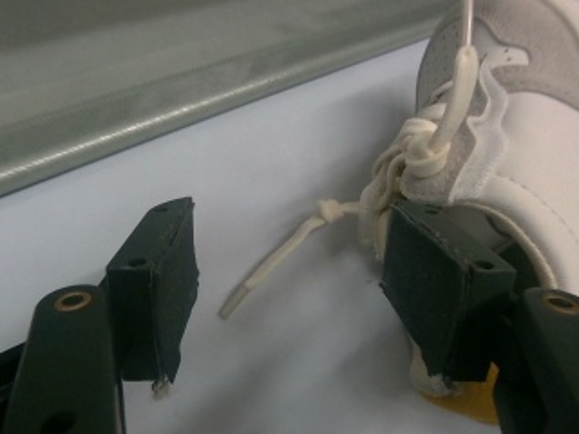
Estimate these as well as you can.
Looking at this photo, would you say the spot at (554,306) is nearer to the camera than the spot at (127,51)? Answer yes or no.
yes
What distance separates the spot at (321,127) from the camera? Give it in millimetres.
191mm
Okay, the spot at (136,261) versus the spot at (576,38): which one's closer to the camera?
the spot at (136,261)
Is it the spot at (73,192) or the spot at (514,152) that's closer to the camera?
the spot at (514,152)
Measure how far the spot at (576,38) and the spot at (321,127) are from each other. Give it in millimetres.
97mm
